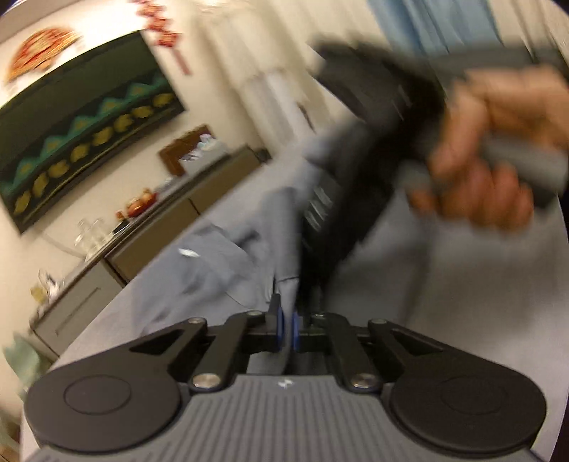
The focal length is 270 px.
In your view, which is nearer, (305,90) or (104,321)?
(104,321)

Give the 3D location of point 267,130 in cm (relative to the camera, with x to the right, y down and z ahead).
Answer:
(-14.7, -91.5, 199.7)

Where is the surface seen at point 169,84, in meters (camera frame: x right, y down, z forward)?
(-0.851, -1.167, 1.551)

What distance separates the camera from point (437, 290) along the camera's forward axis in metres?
0.214

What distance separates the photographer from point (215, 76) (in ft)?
6.141

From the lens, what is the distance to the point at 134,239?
4.354 ft

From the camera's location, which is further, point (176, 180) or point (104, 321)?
point (176, 180)

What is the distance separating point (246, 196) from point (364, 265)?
0.479 m

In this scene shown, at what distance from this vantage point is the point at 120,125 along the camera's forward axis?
138.5 centimetres

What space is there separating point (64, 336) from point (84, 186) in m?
0.949

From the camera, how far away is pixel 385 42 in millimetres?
1306

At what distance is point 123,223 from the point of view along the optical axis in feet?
4.549

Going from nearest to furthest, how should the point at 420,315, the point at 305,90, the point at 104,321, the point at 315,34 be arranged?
the point at 420,315, the point at 104,321, the point at 315,34, the point at 305,90

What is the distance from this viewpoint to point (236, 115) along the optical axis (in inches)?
81.69

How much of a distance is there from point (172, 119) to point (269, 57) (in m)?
0.869

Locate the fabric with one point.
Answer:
[281, 288]

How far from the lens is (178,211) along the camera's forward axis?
4.881 ft

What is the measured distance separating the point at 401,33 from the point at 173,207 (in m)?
1.838
